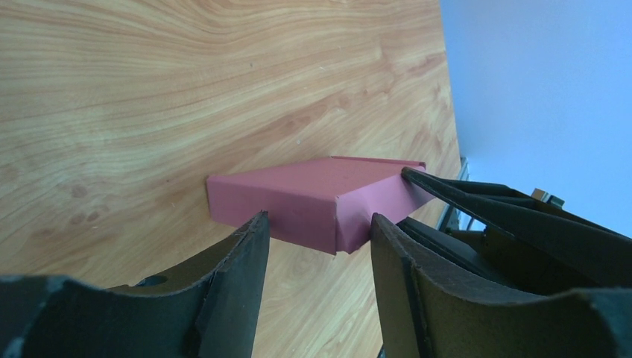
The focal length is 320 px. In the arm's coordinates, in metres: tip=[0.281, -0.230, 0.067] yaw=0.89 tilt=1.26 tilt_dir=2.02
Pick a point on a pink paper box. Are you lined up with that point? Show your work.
Pink paper box: pixel (321, 195)
Where the gripper would land if lowered vertically: (318, 219)
Gap right in the picture ≈ -0.012 m
Gap up in the picture ≈ 0.010 m
Picture right, in the arm's axes = (cos(yaw), sin(yaw)) = (cos(0.89), sin(0.89)) = (0.629, 0.777)
Picture up, in the arm's axes = (-sin(yaw), cos(yaw)) = (-0.777, 0.629)
Move = gap right × picture right + gap up × picture up = -0.012 × (0.629, 0.777) + 0.010 × (-0.777, 0.629) = (-0.015, -0.003) m
Target = tip + move = (0.281, -0.230) + (-0.015, -0.003) = (0.266, -0.233) m
Distance to move = √((-0.015)² + (-0.003)²) = 0.015 m
Lined up (within 0.02 m)? 0.015 < 0.02, so yes
